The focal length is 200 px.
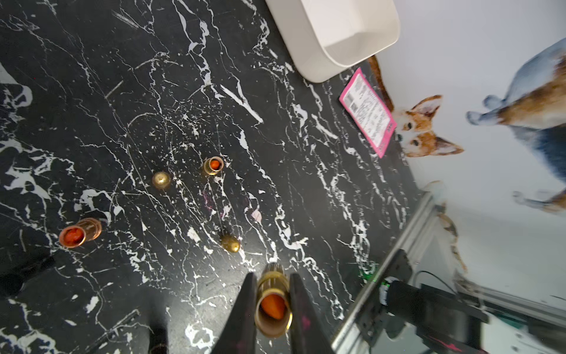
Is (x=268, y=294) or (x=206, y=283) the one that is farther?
(x=206, y=283)

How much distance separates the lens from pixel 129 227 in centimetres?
22.7

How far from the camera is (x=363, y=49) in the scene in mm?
413

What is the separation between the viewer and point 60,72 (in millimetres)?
208

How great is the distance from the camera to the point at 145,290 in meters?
0.23

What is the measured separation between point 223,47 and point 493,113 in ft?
1.73

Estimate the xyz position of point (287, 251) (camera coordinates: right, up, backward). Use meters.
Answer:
(0.017, -0.120, -0.323)

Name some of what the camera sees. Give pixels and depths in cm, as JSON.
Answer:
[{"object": "gold lipstick", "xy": [273, 303], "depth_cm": 8.5}, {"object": "black marble table", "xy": [92, 92], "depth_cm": 22.0}]

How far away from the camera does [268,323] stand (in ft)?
0.27

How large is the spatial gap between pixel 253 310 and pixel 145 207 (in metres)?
0.22

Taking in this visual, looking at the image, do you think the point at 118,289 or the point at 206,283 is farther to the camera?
the point at 206,283

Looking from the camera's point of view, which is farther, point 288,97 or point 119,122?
point 288,97

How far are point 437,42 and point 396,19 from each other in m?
0.10

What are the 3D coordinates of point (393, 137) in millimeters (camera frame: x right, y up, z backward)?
(292, 84, -496)

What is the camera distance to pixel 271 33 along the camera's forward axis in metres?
0.34

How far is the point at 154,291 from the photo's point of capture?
0.23 metres

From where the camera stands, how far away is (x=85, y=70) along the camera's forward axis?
8.59 inches

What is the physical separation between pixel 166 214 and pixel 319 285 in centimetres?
27.5
